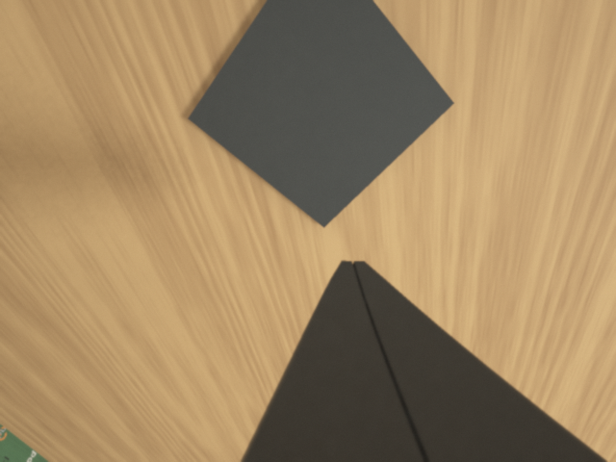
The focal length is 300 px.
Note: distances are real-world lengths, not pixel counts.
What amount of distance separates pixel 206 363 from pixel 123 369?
0.077m

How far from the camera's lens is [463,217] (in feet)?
0.667

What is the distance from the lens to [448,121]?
172 mm

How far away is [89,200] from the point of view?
0.191 meters

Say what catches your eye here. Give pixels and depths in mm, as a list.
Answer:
- tile (320,100): 160 mm

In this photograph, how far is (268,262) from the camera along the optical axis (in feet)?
0.716

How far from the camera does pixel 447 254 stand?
218 millimetres

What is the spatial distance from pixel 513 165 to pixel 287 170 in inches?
5.60

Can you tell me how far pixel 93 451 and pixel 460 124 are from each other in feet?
1.627

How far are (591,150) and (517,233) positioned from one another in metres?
0.064

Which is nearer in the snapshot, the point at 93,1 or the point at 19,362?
the point at 93,1

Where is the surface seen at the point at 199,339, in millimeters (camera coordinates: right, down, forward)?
(-94, 94, 256)

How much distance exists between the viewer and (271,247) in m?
0.212

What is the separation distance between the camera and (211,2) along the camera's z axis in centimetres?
14.3

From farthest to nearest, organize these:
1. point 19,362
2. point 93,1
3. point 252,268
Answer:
point 19,362
point 252,268
point 93,1

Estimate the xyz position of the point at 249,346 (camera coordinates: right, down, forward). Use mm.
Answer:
(-52, 102, 262)

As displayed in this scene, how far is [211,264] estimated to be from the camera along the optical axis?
0.715 feet

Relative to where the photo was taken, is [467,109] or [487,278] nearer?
[467,109]
